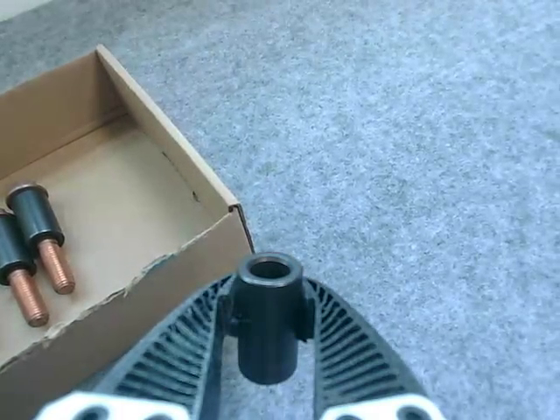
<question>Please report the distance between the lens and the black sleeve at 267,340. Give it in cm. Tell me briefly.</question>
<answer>The black sleeve at 267,340 appears at a camera distance of 11.8 centimeters.</answer>
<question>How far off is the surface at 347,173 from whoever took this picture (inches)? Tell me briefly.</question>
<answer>Looking through the camera, the surface at 347,173 is about 9.0 inches away.</answer>
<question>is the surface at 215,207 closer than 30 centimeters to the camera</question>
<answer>yes</answer>
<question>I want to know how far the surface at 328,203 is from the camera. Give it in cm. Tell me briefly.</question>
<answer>From the viewpoint of this photo, the surface at 328,203 is 21.9 centimeters away.</answer>
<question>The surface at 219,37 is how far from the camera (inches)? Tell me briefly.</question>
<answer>In this image, the depth of the surface at 219,37 is roughly 12.4 inches.</answer>
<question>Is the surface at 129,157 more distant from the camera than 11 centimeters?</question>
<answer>yes</answer>
